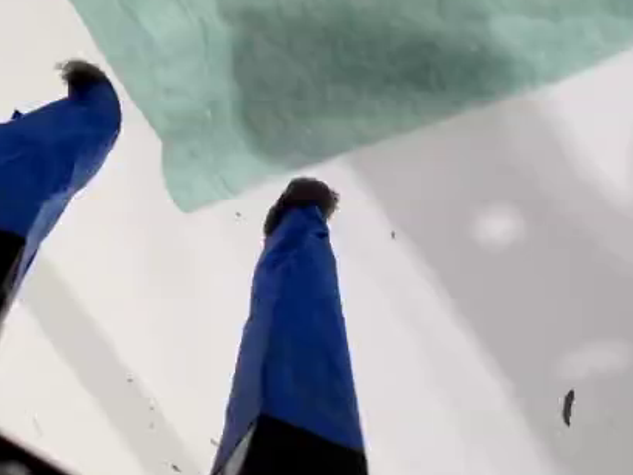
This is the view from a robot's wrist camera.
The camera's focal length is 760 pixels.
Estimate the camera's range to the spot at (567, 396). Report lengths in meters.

0.202m.

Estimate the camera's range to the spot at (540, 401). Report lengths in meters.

0.207m.

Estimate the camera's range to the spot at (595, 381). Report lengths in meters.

0.196m.

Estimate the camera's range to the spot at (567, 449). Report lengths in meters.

0.210m.

